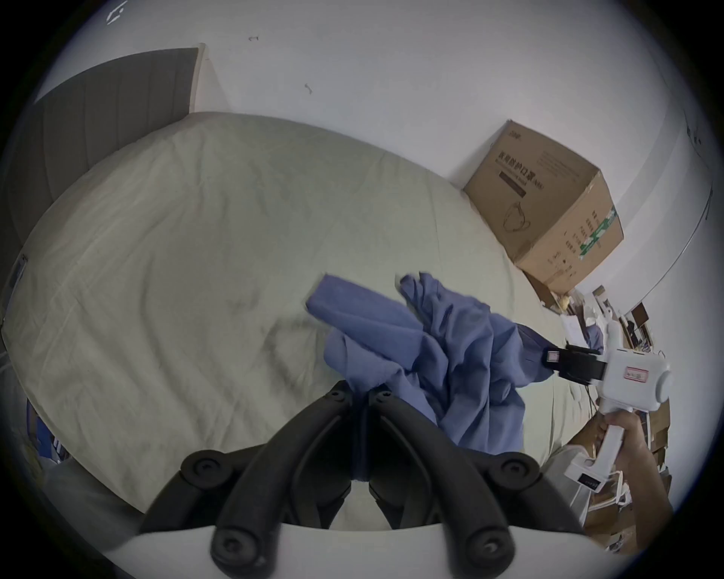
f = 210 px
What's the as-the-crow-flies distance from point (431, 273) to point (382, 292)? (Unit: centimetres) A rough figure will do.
approx. 13 cm

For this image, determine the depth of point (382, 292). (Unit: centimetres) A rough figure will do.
approx. 31 cm

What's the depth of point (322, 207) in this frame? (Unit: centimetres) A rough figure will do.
approx. 37 cm

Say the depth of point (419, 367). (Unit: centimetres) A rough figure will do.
approx. 22 cm

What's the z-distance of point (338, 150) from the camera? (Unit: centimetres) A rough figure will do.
approx. 62 cm

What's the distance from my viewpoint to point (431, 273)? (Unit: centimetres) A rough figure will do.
approx. 38 cm

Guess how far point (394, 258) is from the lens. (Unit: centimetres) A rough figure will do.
approx. 36 cm

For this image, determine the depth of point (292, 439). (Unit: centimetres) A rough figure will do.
approx. 6 cm

